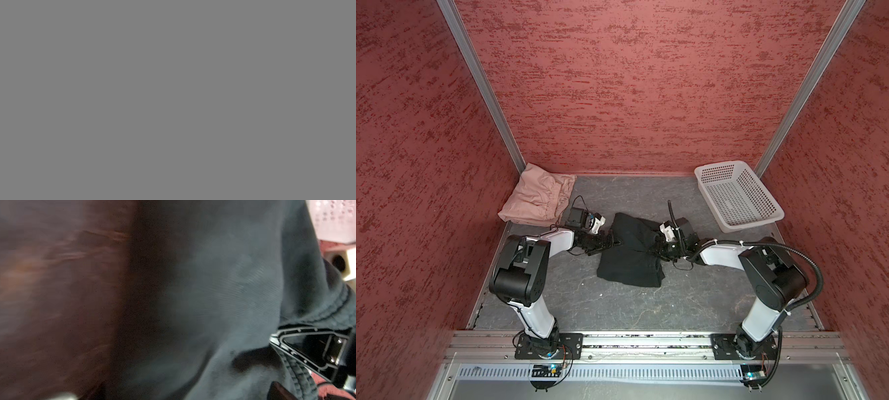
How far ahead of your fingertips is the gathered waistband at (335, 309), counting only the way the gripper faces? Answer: 2.3 inches
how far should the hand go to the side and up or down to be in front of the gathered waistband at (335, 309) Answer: right 5.0 inches, up 0.7 inches
